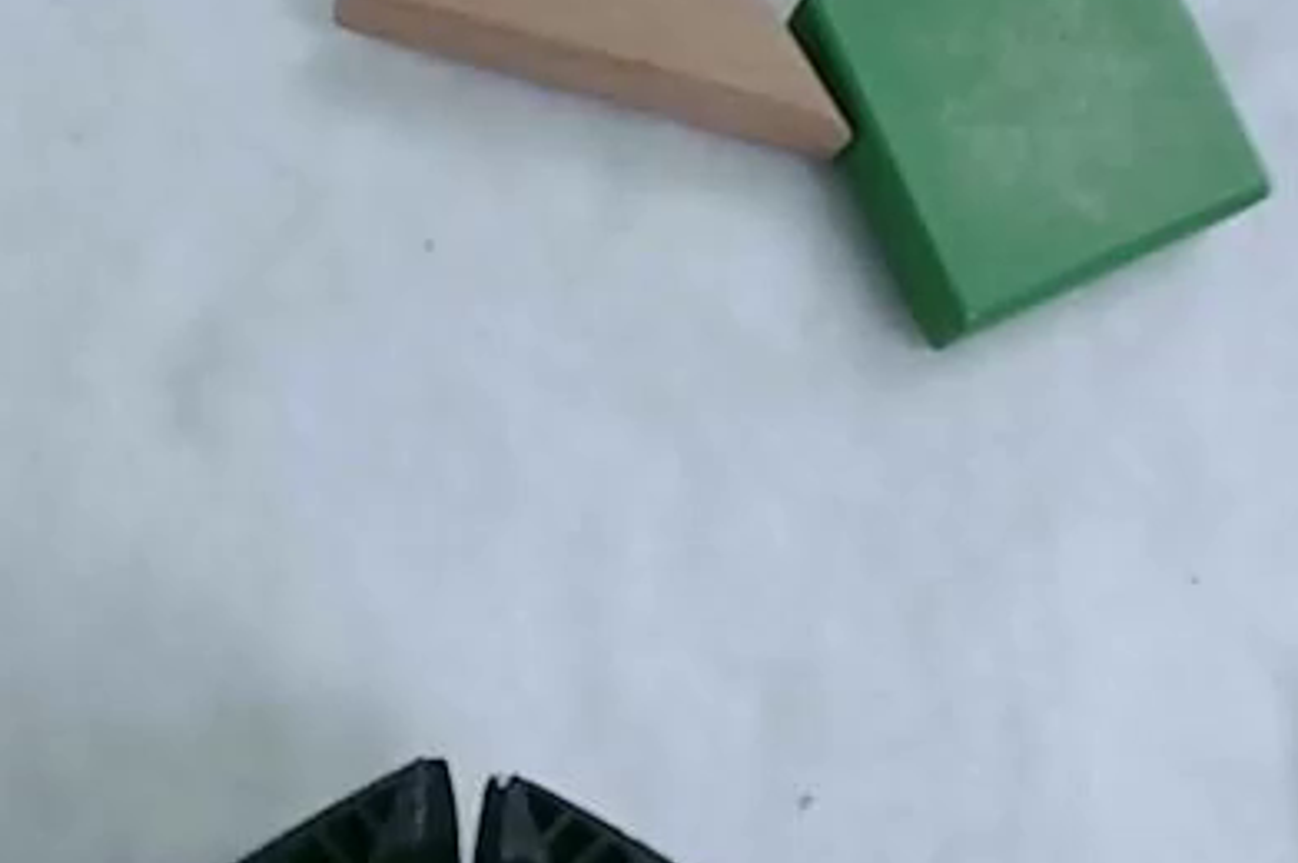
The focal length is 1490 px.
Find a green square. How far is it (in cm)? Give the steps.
Position in the image: (1017, 68)
Edges: (852, 180), (1193, 24)
Size in the image = √((1193 − 852)² + (180 − 24)²) = 375 px
True size ≈ 3.5 cm
Depth = focal length × true size / size in the image = 1490 × 3.5 / 375 = 13.9 cm
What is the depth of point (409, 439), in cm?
13.7
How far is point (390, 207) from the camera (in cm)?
13.8
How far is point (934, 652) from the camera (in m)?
0.143
